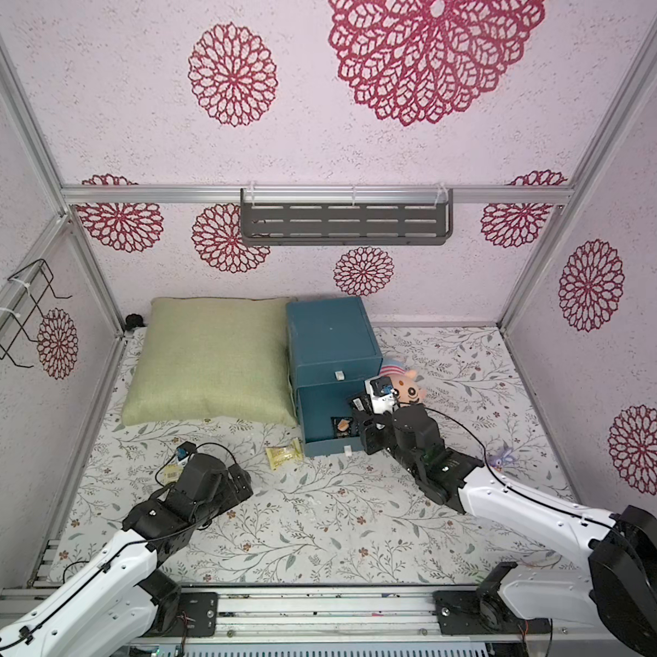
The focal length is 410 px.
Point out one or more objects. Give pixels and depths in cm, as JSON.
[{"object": "green cushion pillow", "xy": [241, 370], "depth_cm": 97.6}]
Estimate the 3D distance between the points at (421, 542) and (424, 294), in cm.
69.9
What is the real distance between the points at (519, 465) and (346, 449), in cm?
43.0
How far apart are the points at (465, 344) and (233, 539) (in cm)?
83.9
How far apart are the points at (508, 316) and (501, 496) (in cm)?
85.4
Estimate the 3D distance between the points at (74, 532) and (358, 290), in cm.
94.0
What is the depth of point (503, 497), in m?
0.544
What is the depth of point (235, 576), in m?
0.802
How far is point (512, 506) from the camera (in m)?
0.534
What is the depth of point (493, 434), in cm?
100.4
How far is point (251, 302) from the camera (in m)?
1.172
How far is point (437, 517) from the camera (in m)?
0.875
